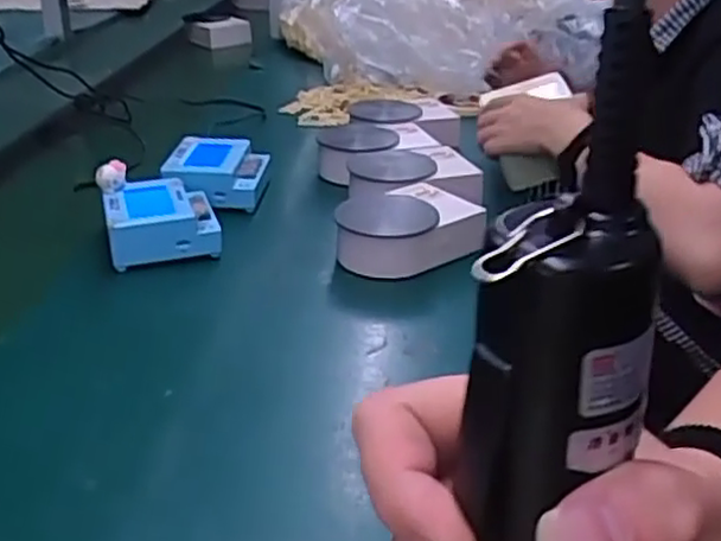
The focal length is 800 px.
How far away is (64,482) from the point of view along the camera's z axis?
512 mm

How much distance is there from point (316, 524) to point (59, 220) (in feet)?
1.646

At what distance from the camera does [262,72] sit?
1383mm

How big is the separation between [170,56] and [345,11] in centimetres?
39.6

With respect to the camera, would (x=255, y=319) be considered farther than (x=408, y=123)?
No

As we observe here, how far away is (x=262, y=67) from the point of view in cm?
141.6

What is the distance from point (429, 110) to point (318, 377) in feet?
1.758

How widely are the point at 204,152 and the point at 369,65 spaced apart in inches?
16.84

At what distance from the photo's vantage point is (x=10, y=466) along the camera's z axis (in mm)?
525

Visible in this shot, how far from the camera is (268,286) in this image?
0.725 metres

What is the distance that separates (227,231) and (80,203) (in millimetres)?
160

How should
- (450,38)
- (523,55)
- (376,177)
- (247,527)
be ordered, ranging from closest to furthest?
(247,527) → (376,177) → (523,55) → (450,38)

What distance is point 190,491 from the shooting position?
0.504m

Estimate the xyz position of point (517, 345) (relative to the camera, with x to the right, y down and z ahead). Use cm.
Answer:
(3.3, 1.6, 16.8)

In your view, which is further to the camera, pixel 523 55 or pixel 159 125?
pixel 159 125

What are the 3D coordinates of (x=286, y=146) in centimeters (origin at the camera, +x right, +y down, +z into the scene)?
(-10.3, -17.3, 111.9)

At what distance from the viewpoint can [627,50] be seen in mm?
155

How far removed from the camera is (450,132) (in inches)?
40.02

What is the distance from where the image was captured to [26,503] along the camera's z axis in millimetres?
497

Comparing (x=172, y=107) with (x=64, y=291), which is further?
(x=172, y=107)

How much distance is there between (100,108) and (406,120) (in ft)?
1.368

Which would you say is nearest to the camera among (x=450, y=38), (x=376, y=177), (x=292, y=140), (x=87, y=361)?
(x=87, y=361)

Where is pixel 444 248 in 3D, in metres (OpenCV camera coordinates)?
(0.077, -0.020, 0.731)
